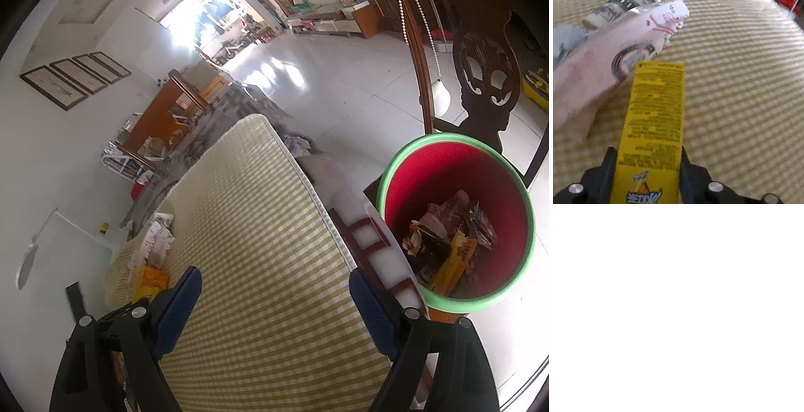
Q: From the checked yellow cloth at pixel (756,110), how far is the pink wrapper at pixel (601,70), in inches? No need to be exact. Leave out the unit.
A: 7
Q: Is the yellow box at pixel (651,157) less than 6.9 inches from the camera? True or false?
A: True.
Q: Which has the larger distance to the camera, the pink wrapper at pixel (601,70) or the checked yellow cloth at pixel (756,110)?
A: checked yellow cloth
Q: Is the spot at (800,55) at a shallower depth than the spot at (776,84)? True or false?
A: False.
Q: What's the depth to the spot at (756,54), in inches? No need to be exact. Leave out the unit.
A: 10
